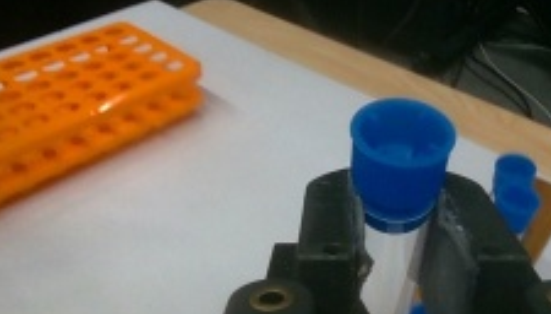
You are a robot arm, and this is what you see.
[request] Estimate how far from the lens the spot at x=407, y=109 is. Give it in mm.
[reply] 74
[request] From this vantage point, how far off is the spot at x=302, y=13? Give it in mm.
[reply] 1726
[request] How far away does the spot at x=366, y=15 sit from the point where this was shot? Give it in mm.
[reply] 1663
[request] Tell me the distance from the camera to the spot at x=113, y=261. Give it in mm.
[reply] 346
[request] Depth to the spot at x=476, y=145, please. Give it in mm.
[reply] 424
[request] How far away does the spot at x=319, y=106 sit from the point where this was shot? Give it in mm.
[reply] 480
